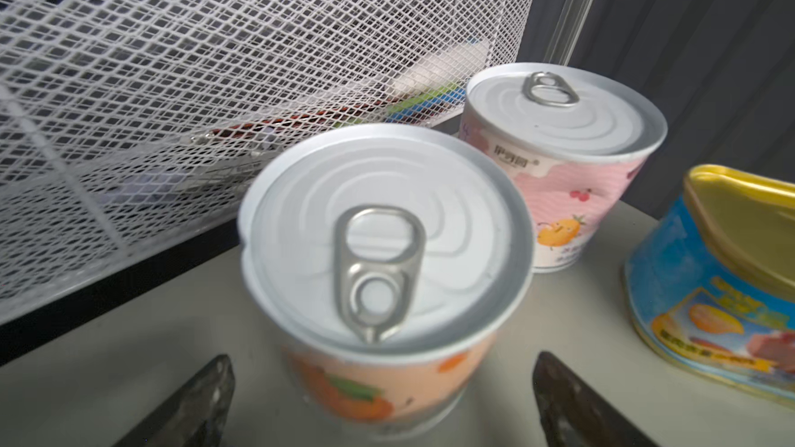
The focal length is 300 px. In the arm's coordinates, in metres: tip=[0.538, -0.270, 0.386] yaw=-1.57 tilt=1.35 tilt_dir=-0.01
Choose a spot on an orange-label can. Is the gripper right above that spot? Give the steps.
Orange-label can: at (384, 254)
Spot straight below the gripper: (379, 371)
Gap right in the picture ≈ 0.001 m
Gap up in the picture ≈ 0.006 m
Picture right, in the arm's axes = (cos(yaw), sin(yaw)) = (cos(-1.57), sin(-1.57)) = (0.001, -1.000)
Picture up, in the arm's axes = (-sin(yaw), cos(yaw)) = (1.000, 0.001)
Move = gap right · picture right + gap up · picture up = 0.001 · (0.001, -1.000) + 0.006 · (1.000, 0.001) = (0.006, -0.001) m
Target = tip + move = (0.538, -0.270) + (0.006, -0.001) = (0.544, -0.271) m
Length of the move = √(0.006² + (-0.001)²) = 0.006 m
Lined up (within 0.02 m)? 0.006 < 0.02, so yes
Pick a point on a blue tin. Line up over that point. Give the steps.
Blue tin: at (714, 314)
Spot straight below the gripper: (379, 371)
Gap right in the picture ≈ 0.110 m
Gap up in the picture ≈ 0.011 m
Picture right, in the arm's axes = (cos(yaw), sin(yaw)) = (cos(-1.57), sin(-1.57)) = (0.001, -1.000)
Picture up, in the arm's axes = (-sin(yaw), cos(yaw)) = (1.000, 0.001)
Move = gap right · picture right + gap up · picture up = 0.110 · (0.001, -1.000) + 0.011 · (1.000, 0.001) = (0.011, -0.110) m
Target = tip + move = (0.538, -0.270) + (0.011, -0.110) = (0.549, -0.380) m
Length of the move = √(0.011² + (-0.110)²) = 0.111 m
Lined up to begin with (within 0.02 m)? 0.111 ≥ 0.02, so no
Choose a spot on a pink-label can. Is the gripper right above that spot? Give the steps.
Pink-label can: at (566, 124)
Spot straight below the gripper: (379, 371)
Gap right in the picture ≈ 0.075 m
Gap up in the picture ≈ 0.068 m
Picture right, in the arm's axes = (cos(yaw), sin(yaw)) = (cos(-1.57), sin(-1.57)) = (0.001, -1.000)
Picture up, in the arm's axes = (-sin(yaw), cos(yaw)) = (1.000, 0.001)
Move = gap right · picture right + gap up · picture up = 0.075 · (0.001, -1.000) + 0.068 · (1.000, 0.001) = (0.068, -0.075) m
Target = tip + move = (0.538, -0.270) + (0.068, -0.075) = (0.606, -0.345) m
Length of the move = √(0.068² + (-0.075)²) = 0.101 m
Lined up (within 0.02 m)? 0.101 ≥ 0.02, so no
